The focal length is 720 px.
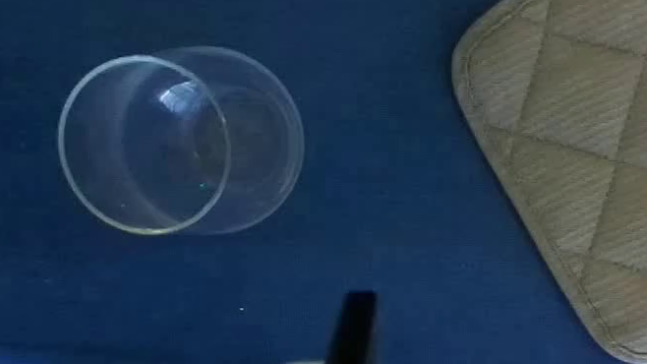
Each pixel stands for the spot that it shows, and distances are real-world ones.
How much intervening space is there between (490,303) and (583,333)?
0.05m

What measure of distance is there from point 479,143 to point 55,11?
245 mm

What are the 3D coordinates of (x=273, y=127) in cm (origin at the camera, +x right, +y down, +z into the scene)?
(-2.5, -2.9, 39.6)

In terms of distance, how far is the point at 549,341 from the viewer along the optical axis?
0.38 meters

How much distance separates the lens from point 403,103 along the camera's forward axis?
38.6cm

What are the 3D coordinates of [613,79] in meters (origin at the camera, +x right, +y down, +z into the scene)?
(0.147, -0.053, 0.353)

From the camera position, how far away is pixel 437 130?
383 millimetres

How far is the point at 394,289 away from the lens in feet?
1.31

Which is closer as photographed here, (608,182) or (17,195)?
(608,182)

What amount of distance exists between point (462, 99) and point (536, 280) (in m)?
0.11

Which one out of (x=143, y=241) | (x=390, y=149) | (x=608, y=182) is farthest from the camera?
(x=143, y=241)

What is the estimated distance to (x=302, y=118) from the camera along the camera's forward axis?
402 millimetres

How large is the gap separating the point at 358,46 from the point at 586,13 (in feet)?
0.39

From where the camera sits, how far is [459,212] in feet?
1.26

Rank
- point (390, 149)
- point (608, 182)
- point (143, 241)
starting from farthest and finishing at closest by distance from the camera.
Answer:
point (143, 241) > point (390, 149) > point (608, 182)

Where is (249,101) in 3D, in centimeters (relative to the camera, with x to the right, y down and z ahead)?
(-3.8, -4.2, 39.6)

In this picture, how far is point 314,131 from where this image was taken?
0.40m

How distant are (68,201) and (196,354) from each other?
0.379 ft

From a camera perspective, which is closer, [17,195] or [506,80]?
[506,80]

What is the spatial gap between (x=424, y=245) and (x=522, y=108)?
91 millimetres

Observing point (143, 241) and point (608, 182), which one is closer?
point (608, 182)

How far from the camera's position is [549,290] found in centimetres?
37.8

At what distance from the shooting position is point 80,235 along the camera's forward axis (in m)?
0.45
